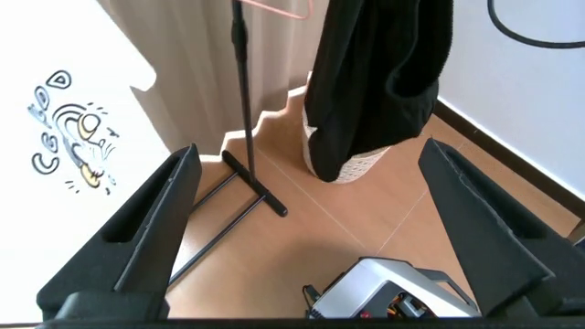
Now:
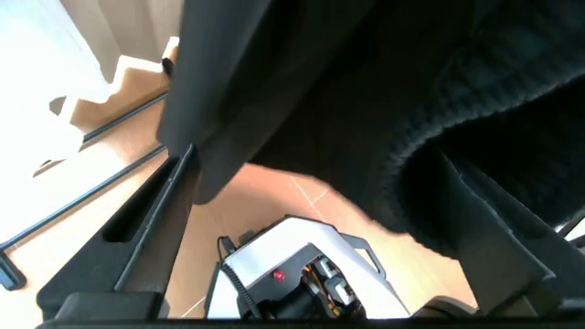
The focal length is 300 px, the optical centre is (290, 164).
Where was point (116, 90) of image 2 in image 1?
hidden
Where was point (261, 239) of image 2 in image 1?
[342, 283]
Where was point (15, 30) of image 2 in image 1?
[147, 148]
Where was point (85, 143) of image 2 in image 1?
hidden
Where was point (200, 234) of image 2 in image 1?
[285, 289]
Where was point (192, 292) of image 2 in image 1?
out of view
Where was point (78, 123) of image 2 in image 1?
hidden
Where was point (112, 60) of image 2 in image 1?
hidden
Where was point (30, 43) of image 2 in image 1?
[154, 154]
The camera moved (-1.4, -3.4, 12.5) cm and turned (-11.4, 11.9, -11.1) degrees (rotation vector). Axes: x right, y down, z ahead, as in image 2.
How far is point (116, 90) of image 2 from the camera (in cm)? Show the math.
In image 1: hidden, so can't triangulate
Depth ≈ 107.7 cm
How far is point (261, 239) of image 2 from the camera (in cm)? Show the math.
In image 1: (342, 283)
Lens distortion: small
Without the rotation = (342, 283) rotated by (11.4, -11.9, 11.1) degrees = (261, 219)
Parallax in y = 219 − 239 = -20 px
Pixels from centre = 219 − 164 = 55 px
Depth = (focal length × move down − pixels from centre × move ahead) ÷ parallax = (300 × (-3.4) − 55 × 12.5) ÷ (-20) = (-1020 − 687.5) ÷ (-20) = -1707.5 ÷ (-20) = 85.4 cm
